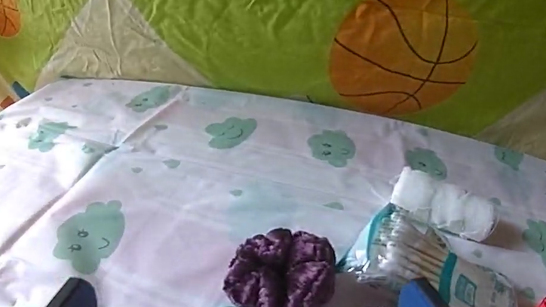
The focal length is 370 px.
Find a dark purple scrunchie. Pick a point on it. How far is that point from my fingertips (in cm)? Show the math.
Where the fingertips would meet: at (245, 272), depth ~ 13.1 cm
Dark purple scrunchie: at (281, 274), depth ~ 17.4 cm
Ahead = object depth - fingertip depth = 17.4 - 13.1 = 4.3 cm
Right of the fingertips ~ 1.8 cm
Down from the fingertips ~ 1.3 cm
Straight-line distance = sqrt(ahead**2 + right**2 + down**2) = sqrt(4.3**2 + 1.8**2 + 1.3**2) = 4.8 cm
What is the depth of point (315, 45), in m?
0.34
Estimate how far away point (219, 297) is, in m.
0.19
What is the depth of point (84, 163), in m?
0.29
